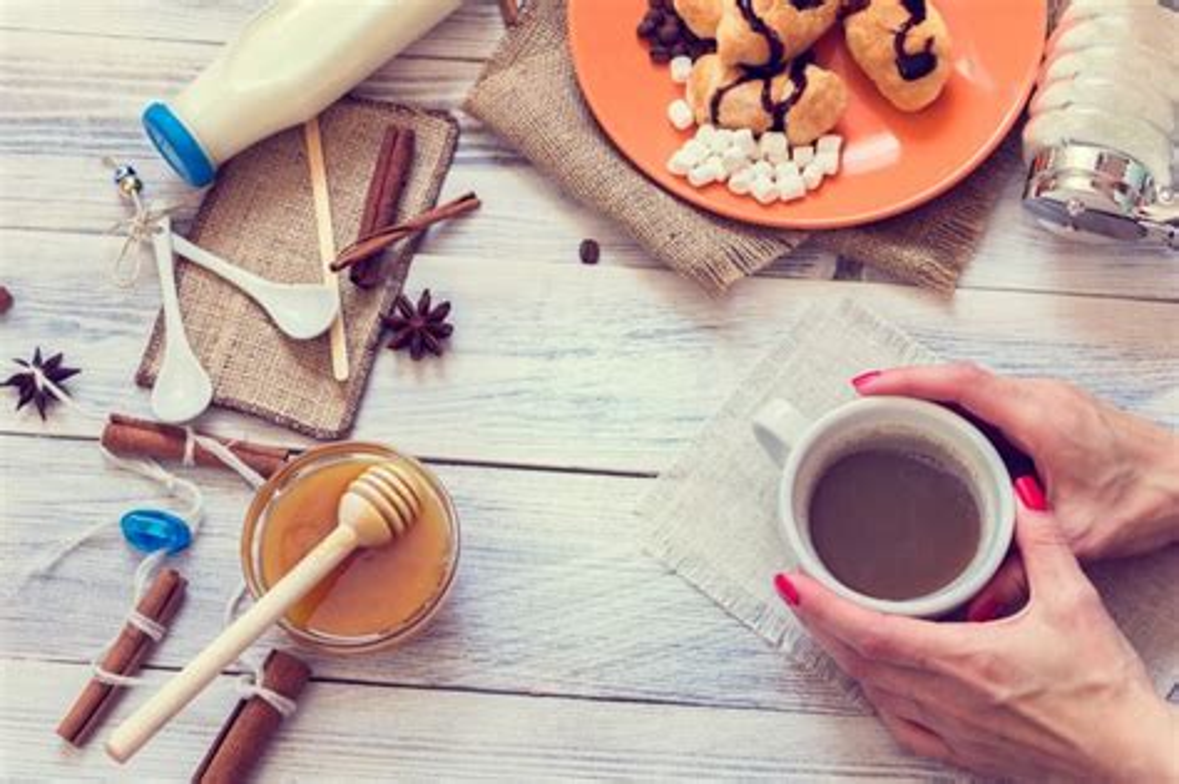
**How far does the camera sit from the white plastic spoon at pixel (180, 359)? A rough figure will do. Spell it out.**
Thirty-eight inches.

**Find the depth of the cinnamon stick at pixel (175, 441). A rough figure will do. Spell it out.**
Thirty-eight inches.

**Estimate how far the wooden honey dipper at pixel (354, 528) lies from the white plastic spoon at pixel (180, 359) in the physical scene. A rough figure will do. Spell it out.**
Five inches.

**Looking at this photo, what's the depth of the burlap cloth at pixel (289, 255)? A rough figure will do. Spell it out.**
Thirty-nine inches.

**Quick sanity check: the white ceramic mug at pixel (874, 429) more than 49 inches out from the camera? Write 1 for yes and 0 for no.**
0

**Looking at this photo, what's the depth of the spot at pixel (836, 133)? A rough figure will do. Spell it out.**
Thirty-eight inches.

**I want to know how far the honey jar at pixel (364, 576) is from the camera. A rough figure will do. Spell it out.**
Thirty-six inches.

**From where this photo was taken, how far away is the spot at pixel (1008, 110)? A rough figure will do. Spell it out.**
Thirty-eight inches.

